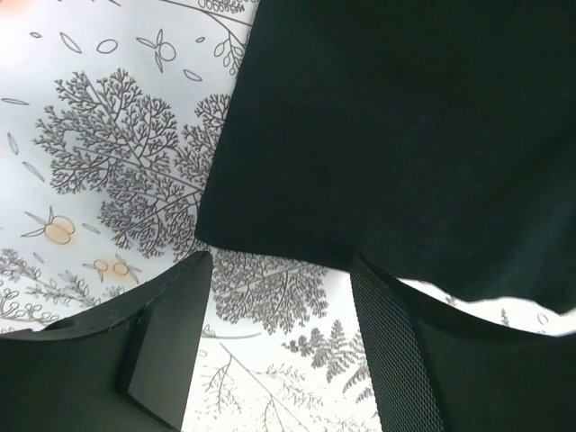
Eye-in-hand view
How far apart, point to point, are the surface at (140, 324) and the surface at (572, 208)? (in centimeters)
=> They're about 16.5 cm apart.
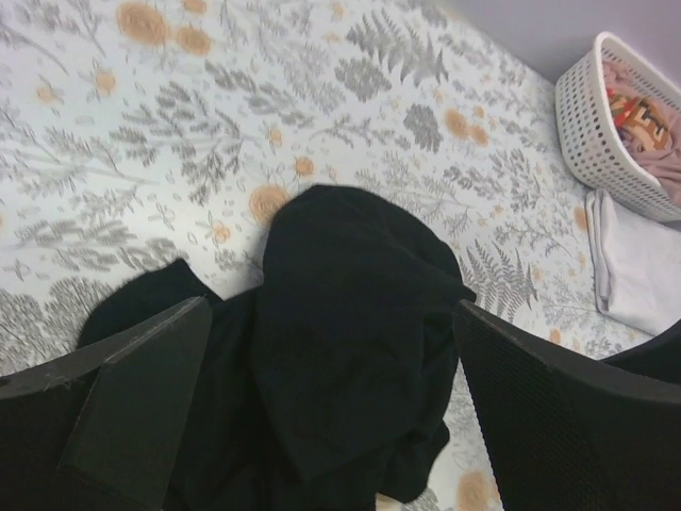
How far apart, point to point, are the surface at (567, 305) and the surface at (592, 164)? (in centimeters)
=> They're about 21.0 cm apart.
